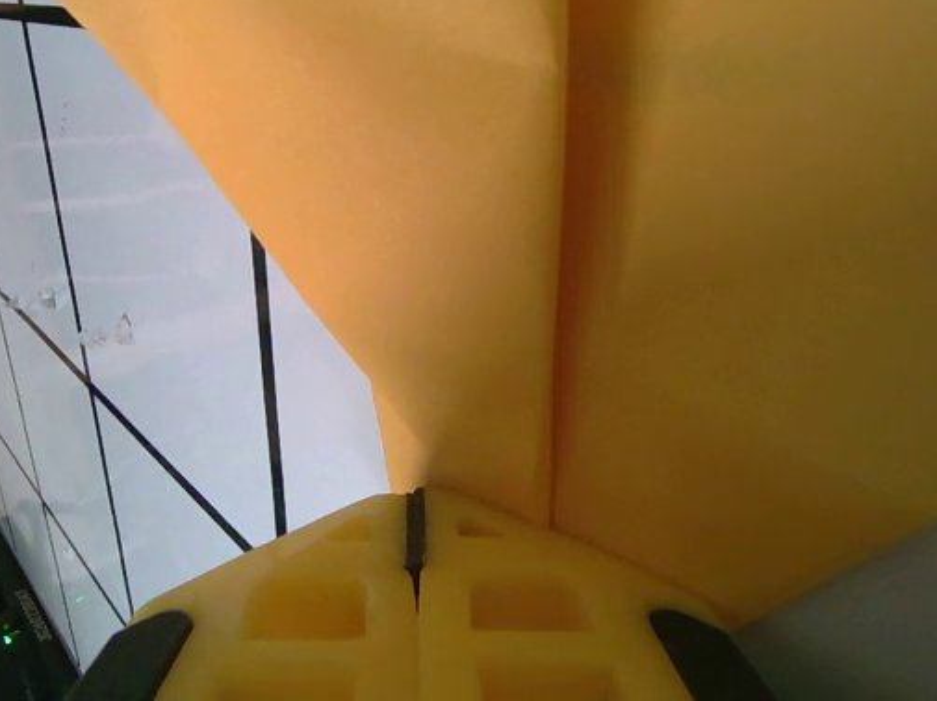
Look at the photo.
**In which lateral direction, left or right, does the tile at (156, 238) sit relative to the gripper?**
Left.

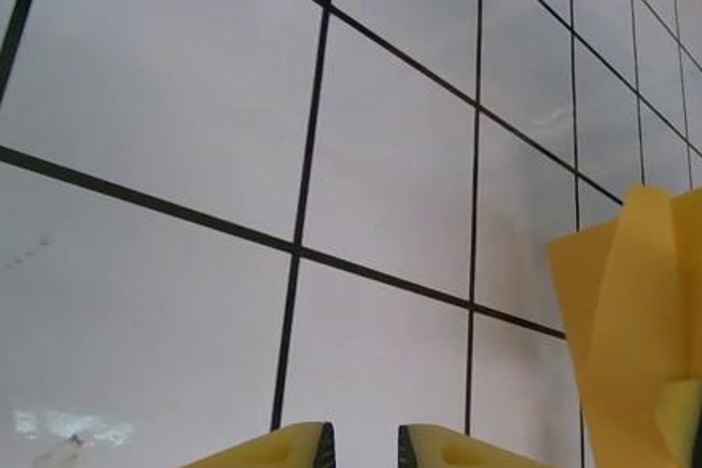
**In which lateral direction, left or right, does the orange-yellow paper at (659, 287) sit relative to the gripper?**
Right.

